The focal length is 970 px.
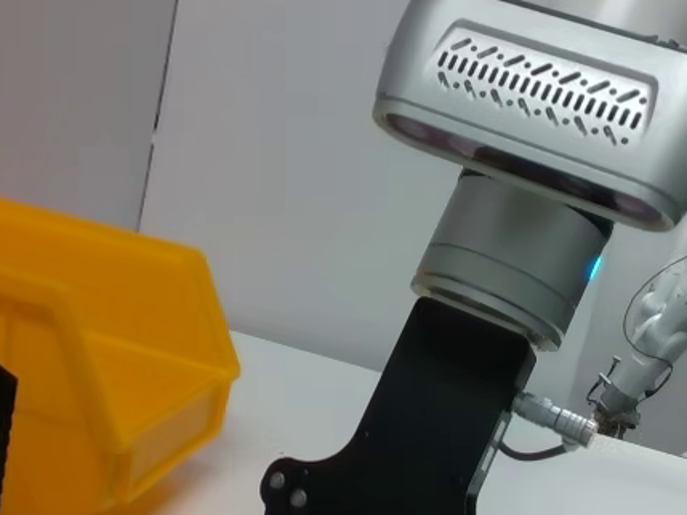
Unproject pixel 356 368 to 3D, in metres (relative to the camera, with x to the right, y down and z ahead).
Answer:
(0.011, 0.092, 0.800)

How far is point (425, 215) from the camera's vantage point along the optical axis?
2.651 feet

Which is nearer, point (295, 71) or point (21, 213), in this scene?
point (21, 213)

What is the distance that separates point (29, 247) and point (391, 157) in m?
0.346

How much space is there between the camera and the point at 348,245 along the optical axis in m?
0.823

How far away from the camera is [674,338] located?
6.110 ft

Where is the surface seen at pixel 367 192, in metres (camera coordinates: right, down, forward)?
(0.020, -0.054, 0.815)

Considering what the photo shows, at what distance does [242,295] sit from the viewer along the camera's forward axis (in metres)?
0.846

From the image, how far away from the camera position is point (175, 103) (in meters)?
0.837

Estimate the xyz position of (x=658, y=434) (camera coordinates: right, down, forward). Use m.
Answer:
(0.800, 0.450, 2.455)

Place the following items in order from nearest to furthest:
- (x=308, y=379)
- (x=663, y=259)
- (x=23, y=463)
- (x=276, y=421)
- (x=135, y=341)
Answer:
1. (x=23, y=463)
2. (x=135, y=341)
3. (x=276, y=421)
4. (x=308, y=379)
5. (x=663, y=259)

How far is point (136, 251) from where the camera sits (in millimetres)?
530

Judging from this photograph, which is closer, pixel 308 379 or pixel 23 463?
pixel 23 463

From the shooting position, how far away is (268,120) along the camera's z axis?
82.3 cm

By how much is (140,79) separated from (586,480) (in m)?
0.474

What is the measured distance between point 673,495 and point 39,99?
50.9 cm

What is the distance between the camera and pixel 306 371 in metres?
0.762

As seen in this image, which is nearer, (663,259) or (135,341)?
(135,341)

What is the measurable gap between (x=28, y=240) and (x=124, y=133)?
0.924ft

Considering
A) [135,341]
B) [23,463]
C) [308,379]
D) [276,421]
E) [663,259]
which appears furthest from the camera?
[663,259]

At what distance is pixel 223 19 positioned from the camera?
0.819 metres

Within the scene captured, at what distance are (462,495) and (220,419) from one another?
25.3 centimetres
